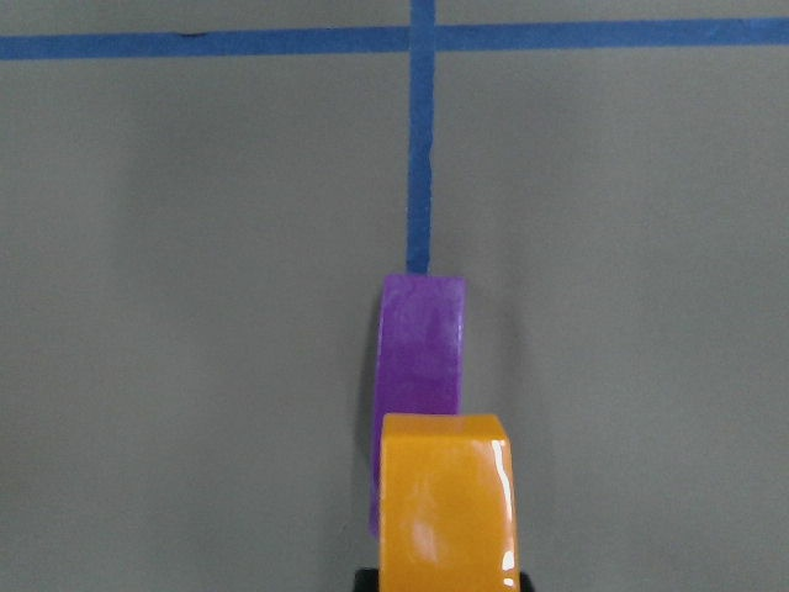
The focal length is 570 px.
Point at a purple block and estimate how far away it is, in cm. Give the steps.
Pixel: (421, 329)
Endpoints: (375, 404), (459, 408)
Size in the image = √((459 - 375)² + (408 - 404)²) = 84 px
Real size ≈ 3.0 cm
Depth = focal length × real size / size in the image = 570 × 3.0 / 84 = 20.4 cm
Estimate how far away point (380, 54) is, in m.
0.227
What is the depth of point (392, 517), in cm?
14.2
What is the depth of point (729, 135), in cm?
21.7
